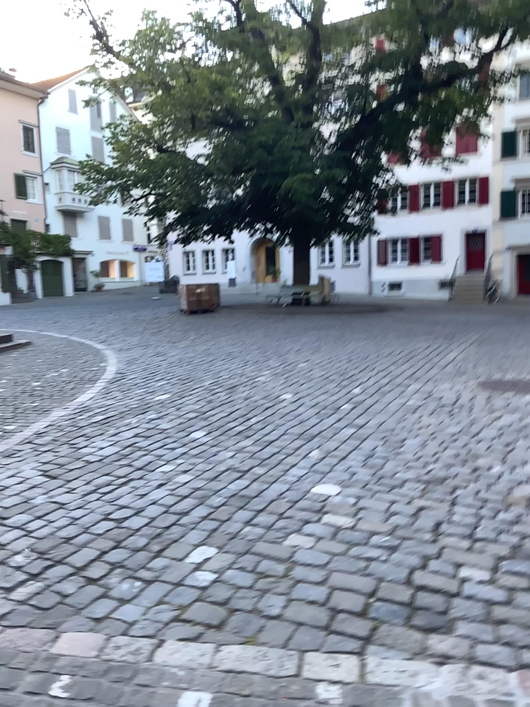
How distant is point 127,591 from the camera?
2.54 meters

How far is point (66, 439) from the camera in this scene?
4691 millimetres

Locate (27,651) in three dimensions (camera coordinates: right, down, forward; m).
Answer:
(-0.86, 1.11, 2.13)

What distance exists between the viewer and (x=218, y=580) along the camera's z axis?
2.61 meters

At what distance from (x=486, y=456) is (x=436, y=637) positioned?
2101mm

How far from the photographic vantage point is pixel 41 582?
8.62ft

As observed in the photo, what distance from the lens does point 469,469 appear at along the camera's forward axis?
3.81m

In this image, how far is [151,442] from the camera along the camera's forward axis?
15.2ft

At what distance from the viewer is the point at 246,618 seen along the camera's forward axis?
2.31 meters

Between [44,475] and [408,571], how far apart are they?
249 cm

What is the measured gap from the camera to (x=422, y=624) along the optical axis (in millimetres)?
2236

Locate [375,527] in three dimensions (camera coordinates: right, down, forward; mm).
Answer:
(584, 952, 3070)

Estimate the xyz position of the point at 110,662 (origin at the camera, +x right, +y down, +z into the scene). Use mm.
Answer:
(-539, 1113, 2059)

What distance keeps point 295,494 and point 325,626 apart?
1.35m

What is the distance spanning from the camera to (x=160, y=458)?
4254 mm

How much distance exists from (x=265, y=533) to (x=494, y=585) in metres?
1.13
